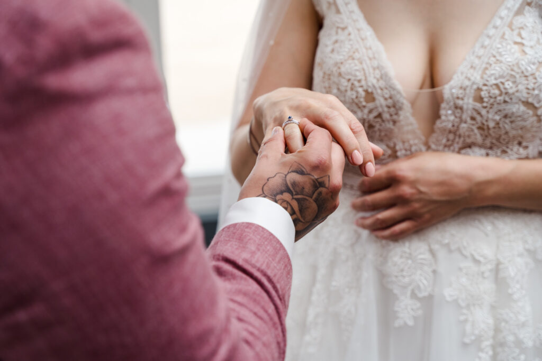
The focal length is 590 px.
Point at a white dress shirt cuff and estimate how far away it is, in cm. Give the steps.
Position in the image: (264, 219)
Opposite edges: (233, 205), (295, 232)
Size in pixels = √((295 - 233)² + (232 - 205)²) = 68 px
Real size ≈ 7.0 cm
Depth = focal length × real size / size in pixels = 590 × 7.0 / 68 = 60.7 cm
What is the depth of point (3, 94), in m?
0.413
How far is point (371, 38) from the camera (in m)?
0.898
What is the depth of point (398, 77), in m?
0.890
